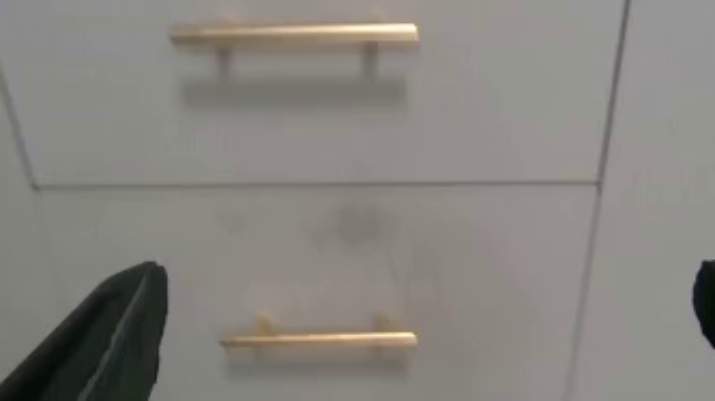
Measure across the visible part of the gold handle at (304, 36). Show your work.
Actual size ≈ 14.4 cm
Opposite edges: (170, 36), (417, 36)
Size in the image = 417 - 170 = 247 px
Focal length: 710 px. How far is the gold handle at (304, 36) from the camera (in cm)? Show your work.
Depth = focal length * actual size / size in the image = 710 * 14.4 / 247 = 41.4 cm
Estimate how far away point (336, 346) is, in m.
0.544
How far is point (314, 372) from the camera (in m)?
0.567
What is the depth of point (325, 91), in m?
0.434
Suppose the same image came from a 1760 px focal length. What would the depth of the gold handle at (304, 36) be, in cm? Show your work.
Depth = focal length * actual size / size in the image = 1760 * 14.4 / 247 = 102.6 cm
